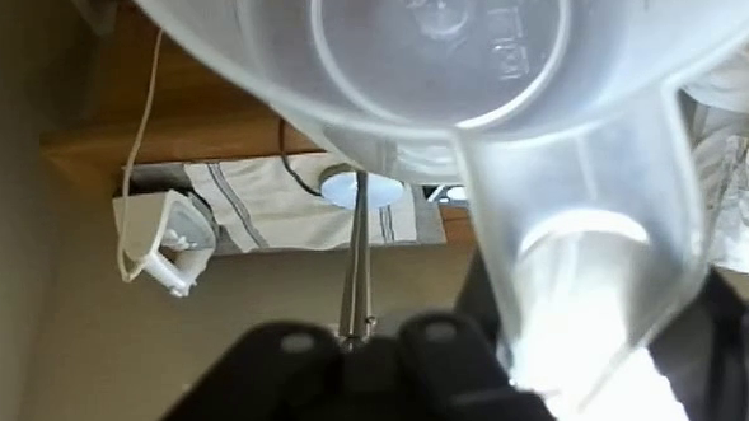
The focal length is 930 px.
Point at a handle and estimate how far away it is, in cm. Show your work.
Position in the image: (584, 193)
Edges: (492, 281), (703, 232)
Size in the image = √((703 − 492)² + (281 − 232)²) = 217 px
True size ≈ 3.4 cm
Distance = focal length × true size ÷ size in the image = 930 × 3.4 ÷ 217 = 14.6 cm
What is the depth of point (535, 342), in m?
0.145
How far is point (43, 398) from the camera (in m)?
1.692
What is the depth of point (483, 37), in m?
0.225
